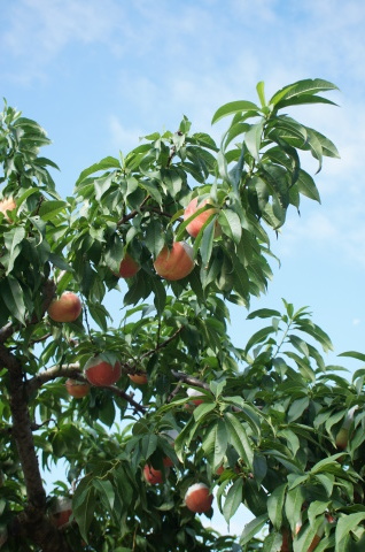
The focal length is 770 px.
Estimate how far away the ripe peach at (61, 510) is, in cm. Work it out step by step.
Edge pixels: (65, 497), (60, 527)
Actual size: about 12.9 cm
Apparent size = sqrt((65 - 60)^2 + (527 - 497)^2) = 30 px
Distance from the camera = focal length * actual size / apparent size = 770 * 12.9 / 30 = 331.1 cm
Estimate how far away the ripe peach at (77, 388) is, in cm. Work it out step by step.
Edge pixels: (66, 388), (89, 388)
Actual size: about 9.9 cm
Apparent size = 89 - 66 = 23 px
Distance from the camera = focal length * actual size / apparent size = 770 * 9.9 / 23 = 331.4 cm
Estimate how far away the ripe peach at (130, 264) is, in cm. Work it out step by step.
Edge pixels: (133, 258), (120, 277)
Actual size: about 7.0 cm
Apparent size = sqrt((133 - 120)^2 + (277 - 258)^2) = 23 px
Distance from the camera = focal length * actual size / apparent size = 770 * 7.0 / 23 = 234.3 cm
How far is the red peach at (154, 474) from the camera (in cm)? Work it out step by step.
Edge pixels: (151, 465), (151, 484)
Actual size: about 7.2 cm
Apparent size = 484 - 465 = 19 px
Distance from the camera = focal length * actual size / apparent size = 770 * 7.2 / 19 = 291.8 cm
